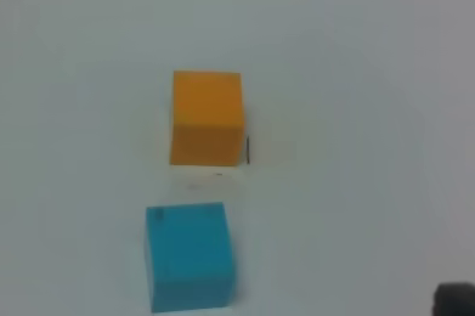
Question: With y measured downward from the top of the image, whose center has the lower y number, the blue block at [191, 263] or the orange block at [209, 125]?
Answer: the orange block

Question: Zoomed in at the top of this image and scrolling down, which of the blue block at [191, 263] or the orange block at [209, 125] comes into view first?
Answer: the orange block

